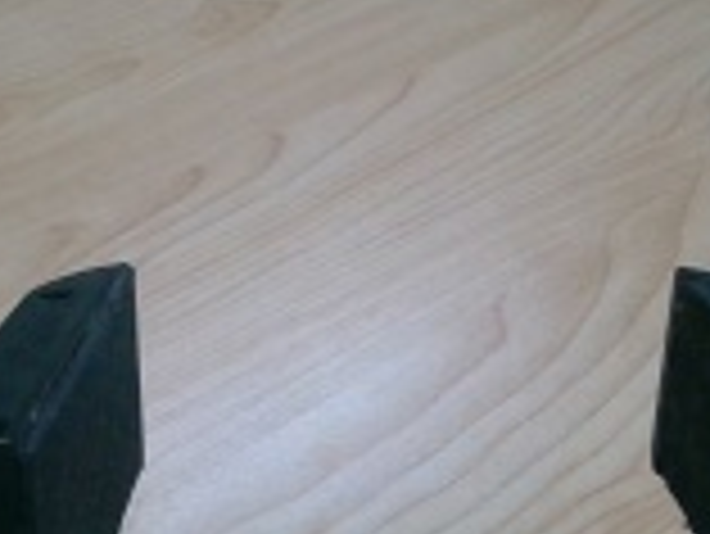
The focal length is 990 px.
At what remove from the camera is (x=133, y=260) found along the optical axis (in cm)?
29.8

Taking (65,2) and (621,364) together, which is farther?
(65,2)

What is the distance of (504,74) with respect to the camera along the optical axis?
1.275ft

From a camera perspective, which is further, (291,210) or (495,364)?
(291,210)

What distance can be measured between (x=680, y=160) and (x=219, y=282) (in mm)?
185

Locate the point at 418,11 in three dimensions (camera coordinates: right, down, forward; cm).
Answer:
(2.5, -10.4, 40.5)

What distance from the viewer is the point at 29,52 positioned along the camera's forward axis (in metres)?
0.349

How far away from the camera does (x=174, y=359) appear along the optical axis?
0.278 m

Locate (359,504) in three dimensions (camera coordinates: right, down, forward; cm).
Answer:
(0.1, 6.3, 26.0)

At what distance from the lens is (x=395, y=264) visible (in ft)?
1.036

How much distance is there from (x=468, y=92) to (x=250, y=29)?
0.087 meters

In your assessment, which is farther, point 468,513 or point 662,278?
point 662,278

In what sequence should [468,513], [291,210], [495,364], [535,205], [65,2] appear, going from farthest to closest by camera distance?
1. [65,2]
2. [535,205]
3. [291,210]
4. [495,364]
5. [468,513]

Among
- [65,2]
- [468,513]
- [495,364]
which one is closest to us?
[468,513]

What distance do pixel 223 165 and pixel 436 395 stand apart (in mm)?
108

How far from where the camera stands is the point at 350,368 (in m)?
0.287

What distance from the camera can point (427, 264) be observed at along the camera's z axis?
31.8 centimetres

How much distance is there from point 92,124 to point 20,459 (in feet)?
0.914

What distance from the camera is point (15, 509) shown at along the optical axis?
0.068 m

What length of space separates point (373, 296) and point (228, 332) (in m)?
0.048

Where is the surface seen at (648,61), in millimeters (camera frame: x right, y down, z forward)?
(120, -84, 412)

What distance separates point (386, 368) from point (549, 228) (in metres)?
0.086

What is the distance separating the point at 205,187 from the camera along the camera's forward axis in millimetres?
322
